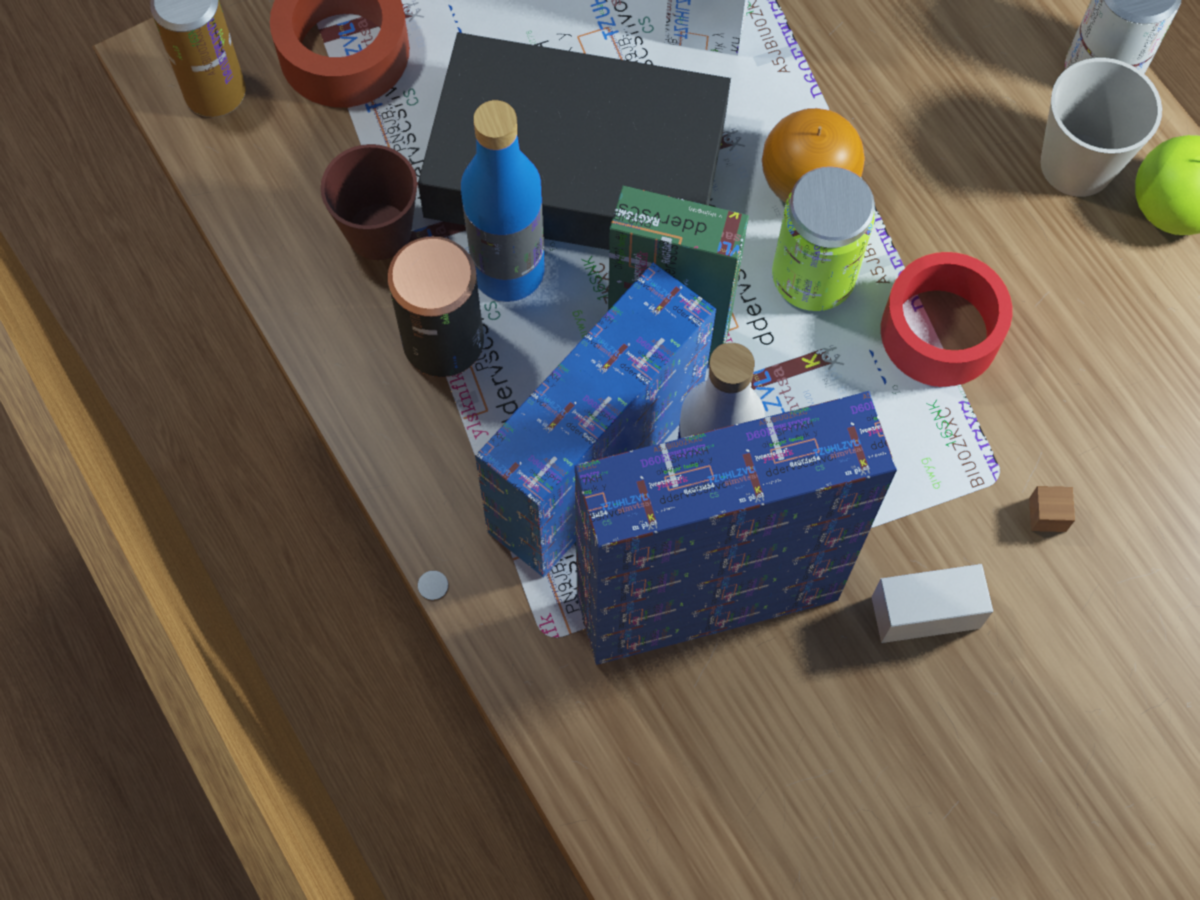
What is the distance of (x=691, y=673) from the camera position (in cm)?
136.6

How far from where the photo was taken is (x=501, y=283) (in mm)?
1447

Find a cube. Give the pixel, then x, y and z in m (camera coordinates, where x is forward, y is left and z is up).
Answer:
[1052, 509], at (1.387, -0.347, -0.046)

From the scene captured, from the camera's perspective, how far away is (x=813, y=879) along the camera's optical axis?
131.1 cm

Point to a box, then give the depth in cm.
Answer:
(726, 525), 113.2 cm

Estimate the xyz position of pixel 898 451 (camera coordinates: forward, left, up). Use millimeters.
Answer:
(1432, -236, -1)

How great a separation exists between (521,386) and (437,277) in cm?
14.0

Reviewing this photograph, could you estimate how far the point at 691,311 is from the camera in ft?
4.236

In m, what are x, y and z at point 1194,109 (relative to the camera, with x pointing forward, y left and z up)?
(2.559, -0.840, 0.481)

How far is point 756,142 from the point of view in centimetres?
153.4

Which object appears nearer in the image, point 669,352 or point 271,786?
point 271,786

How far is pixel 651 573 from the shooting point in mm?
1184

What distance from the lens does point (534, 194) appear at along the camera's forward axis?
4.431 feet

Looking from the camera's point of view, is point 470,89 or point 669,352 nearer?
point 669,352

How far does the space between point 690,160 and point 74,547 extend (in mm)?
1185

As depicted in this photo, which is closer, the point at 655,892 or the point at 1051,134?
the point at 655,892

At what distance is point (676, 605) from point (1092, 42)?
608 millimetres

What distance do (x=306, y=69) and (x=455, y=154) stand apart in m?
0.154

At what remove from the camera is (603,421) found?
126.0 cm
